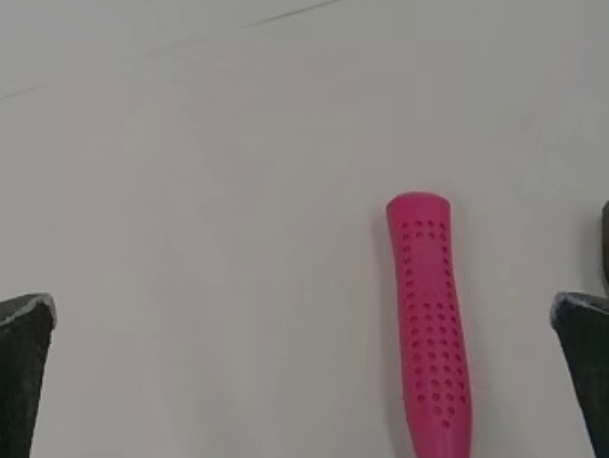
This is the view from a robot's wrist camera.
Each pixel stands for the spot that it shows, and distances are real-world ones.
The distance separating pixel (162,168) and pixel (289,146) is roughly 5.5 centimeters.
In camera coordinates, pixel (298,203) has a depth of 29.1 centimeters.
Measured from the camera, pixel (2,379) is 7.7 centimeters away.
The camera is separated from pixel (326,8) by 35.5 centimeters.
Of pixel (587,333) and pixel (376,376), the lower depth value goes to pixel (587,333).
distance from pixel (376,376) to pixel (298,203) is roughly 7.8 centimeters
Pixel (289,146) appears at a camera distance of 30.8 centimeters.
